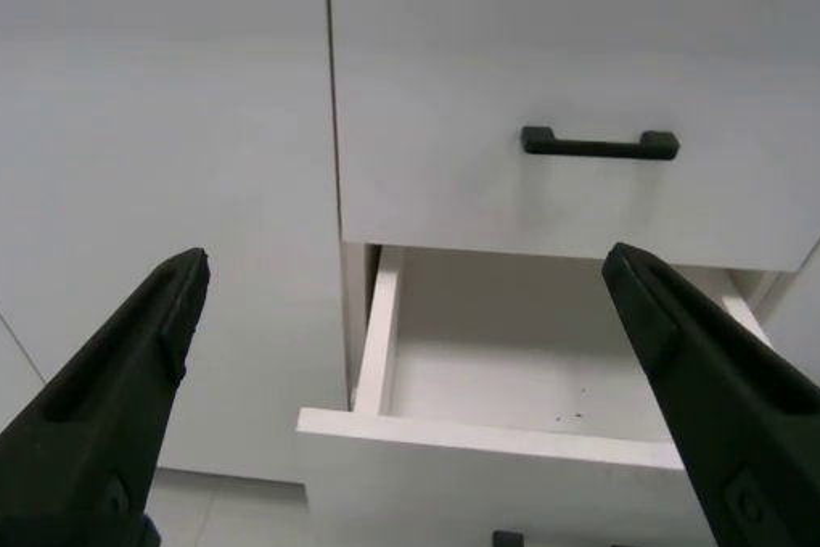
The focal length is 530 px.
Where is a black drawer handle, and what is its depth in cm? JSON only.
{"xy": [655, 147], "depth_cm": 34.2}
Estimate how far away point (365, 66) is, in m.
0.34
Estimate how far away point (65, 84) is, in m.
0.37
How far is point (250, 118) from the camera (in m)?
0.38
